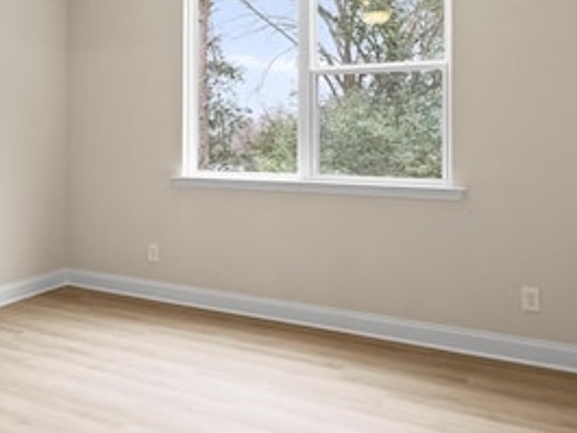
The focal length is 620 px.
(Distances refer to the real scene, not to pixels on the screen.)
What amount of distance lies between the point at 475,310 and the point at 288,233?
116 centimetres

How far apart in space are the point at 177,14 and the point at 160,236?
1.65 m

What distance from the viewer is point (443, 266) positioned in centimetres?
391

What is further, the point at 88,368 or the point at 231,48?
the point at 231,48

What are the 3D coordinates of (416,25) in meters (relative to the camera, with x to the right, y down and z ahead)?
(0.75, -1.19, 3.90)

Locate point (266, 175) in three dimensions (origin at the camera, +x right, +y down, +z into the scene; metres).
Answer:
(-0.18, -0.30, 4.37)

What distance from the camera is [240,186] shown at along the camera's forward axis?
14.2ft

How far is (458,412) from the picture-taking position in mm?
3115

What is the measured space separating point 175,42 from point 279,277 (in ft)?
6.00

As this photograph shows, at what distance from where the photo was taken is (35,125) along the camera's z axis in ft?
14.6

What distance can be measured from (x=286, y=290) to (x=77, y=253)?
1.78 m

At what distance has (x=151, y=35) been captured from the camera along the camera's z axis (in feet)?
14.6

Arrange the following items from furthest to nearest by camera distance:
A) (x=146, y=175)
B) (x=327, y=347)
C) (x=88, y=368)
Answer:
(x=146, y=175), (x=327, y=347), (x=88, y=368)

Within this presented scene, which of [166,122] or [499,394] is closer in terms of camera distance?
[499,394]

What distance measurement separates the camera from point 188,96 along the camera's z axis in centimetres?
446

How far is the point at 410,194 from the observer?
154 inches

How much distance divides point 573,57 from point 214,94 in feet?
7.30

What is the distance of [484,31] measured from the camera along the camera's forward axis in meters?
3.68

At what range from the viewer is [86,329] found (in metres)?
3.87

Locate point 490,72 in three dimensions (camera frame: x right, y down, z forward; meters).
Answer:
(1.09, -0.83, 3.70)

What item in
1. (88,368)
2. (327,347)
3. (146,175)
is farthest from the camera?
(146,175)

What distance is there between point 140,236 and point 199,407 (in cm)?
199

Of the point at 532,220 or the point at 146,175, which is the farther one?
the point at 146,175
